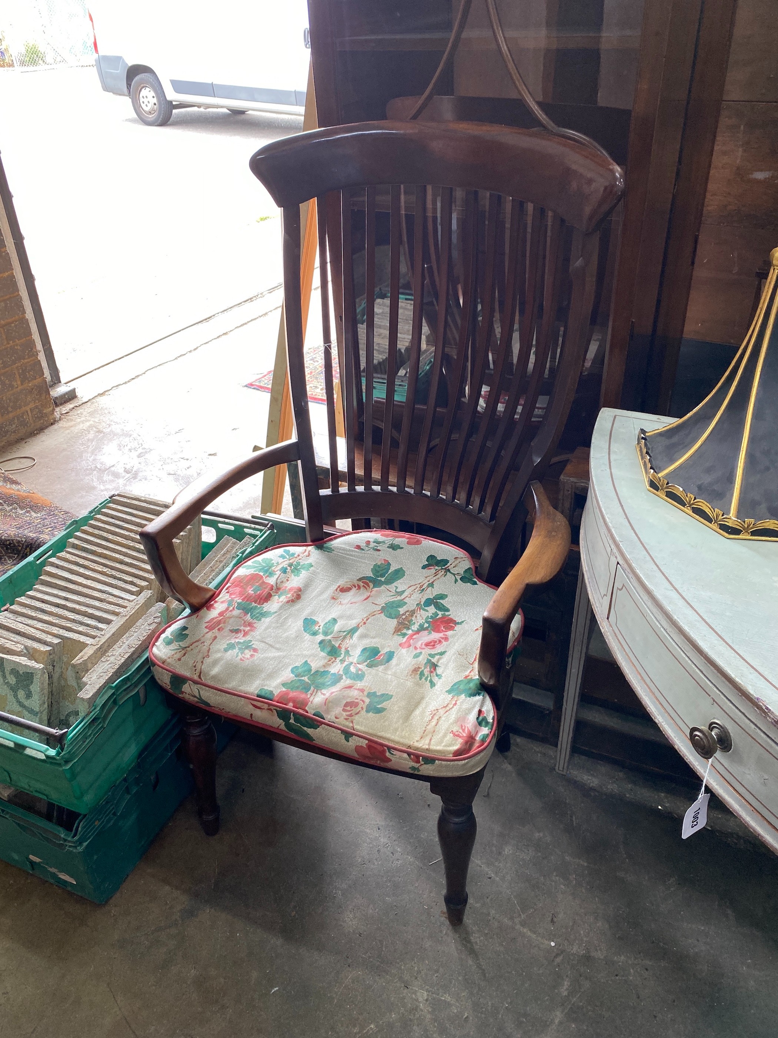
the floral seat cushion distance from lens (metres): 1.47
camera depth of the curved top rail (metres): 1.41
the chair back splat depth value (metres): 1.52
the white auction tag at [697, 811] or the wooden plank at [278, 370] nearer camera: white auction tag
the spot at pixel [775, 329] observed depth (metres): 1.20
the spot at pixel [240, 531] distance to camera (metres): 1.92
